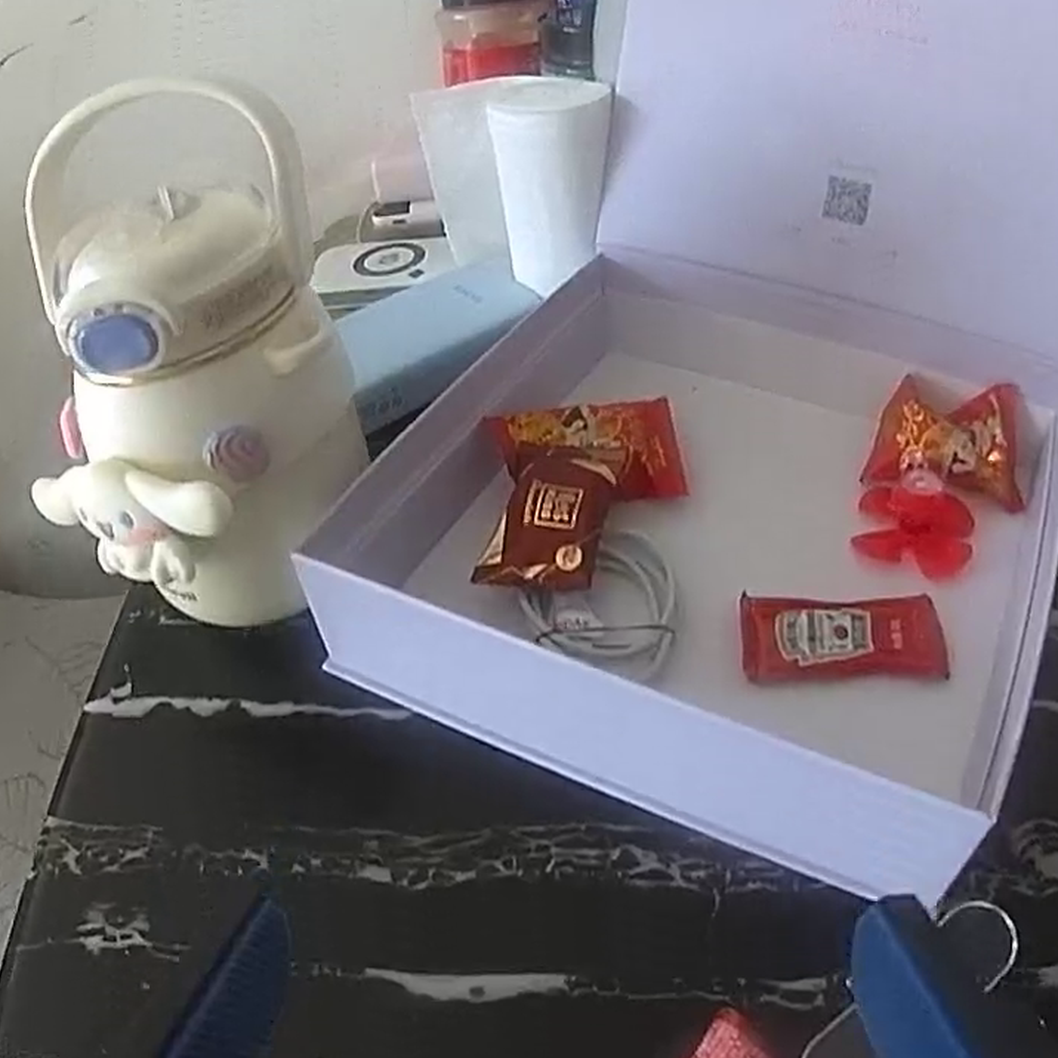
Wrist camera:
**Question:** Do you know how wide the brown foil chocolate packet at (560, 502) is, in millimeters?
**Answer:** Around 35 millimeters across.

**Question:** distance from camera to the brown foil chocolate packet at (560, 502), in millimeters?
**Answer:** I'd say 320 millimeters.

